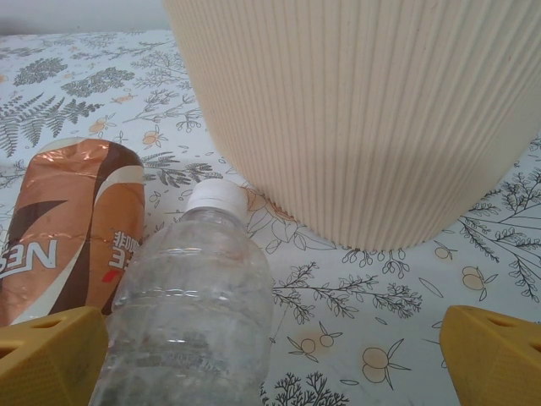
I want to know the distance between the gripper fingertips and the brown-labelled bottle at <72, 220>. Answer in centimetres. 10 cm in a straight line.
